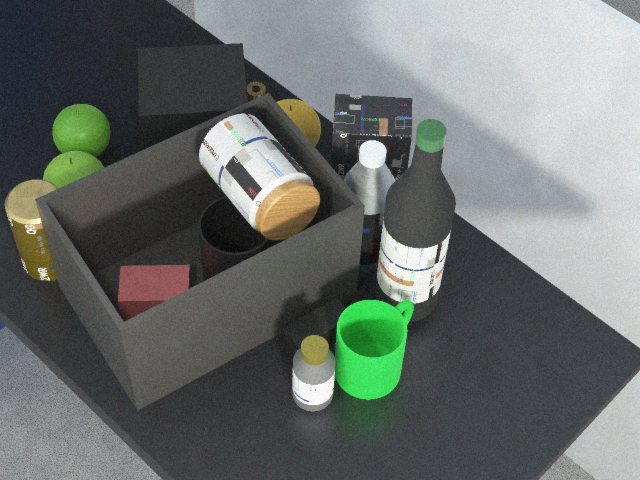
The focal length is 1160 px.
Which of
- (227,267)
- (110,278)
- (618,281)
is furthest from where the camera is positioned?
(618,281)

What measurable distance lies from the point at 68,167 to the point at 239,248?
0.757 feet

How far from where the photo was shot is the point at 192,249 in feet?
4.728

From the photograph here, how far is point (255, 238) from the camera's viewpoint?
4.608 ft

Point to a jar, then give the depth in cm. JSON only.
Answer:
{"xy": [259, 177], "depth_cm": 125.8}

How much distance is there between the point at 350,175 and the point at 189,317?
0.251 meters

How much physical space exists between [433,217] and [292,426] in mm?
286

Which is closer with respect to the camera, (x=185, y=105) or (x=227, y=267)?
(x=227, y=267)

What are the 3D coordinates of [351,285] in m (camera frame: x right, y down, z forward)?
(0.038, 0.054, 1.393)

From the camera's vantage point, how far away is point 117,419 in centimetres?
130.4

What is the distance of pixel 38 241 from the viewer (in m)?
1.341

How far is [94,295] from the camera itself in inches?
47.79

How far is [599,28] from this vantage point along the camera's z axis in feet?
5.121

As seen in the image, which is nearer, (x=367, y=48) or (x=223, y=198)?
(x=223, y=198)

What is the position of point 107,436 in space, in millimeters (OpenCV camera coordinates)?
(-421, 389, 2303)

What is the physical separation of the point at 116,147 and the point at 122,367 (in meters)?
0.382

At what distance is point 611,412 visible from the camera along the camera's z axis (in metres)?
2.095

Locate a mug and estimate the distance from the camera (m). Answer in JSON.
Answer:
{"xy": [371, 339], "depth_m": 1.363}

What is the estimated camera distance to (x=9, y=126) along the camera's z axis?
155.6cm
